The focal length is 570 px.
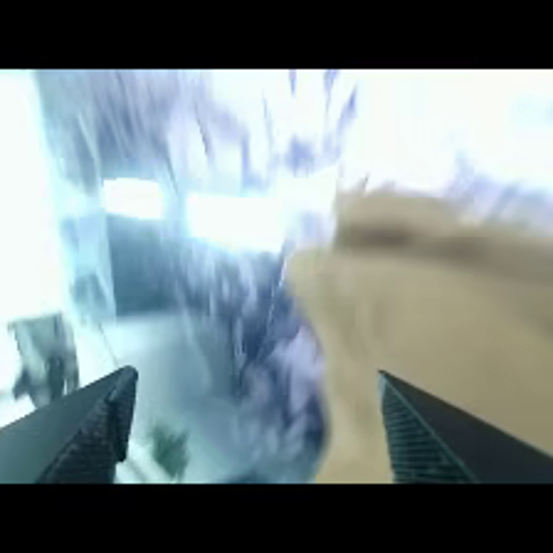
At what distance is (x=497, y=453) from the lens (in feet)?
0.44

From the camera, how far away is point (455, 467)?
0.14 metres

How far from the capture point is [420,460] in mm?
164

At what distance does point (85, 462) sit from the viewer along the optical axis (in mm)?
144

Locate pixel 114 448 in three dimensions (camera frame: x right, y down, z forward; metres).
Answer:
(-0.038, 0.042, 0.170)

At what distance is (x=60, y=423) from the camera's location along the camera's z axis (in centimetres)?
13.7

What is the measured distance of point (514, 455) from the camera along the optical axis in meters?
0.13

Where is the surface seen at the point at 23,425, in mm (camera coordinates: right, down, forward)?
(-51, 28, 134)

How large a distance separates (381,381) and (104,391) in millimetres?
92

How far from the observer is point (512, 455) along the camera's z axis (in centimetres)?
13.3

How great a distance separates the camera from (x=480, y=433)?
0.479 ft

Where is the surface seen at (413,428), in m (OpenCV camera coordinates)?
(0.051, 0.036, 0.168)

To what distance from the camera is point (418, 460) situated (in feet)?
0.54
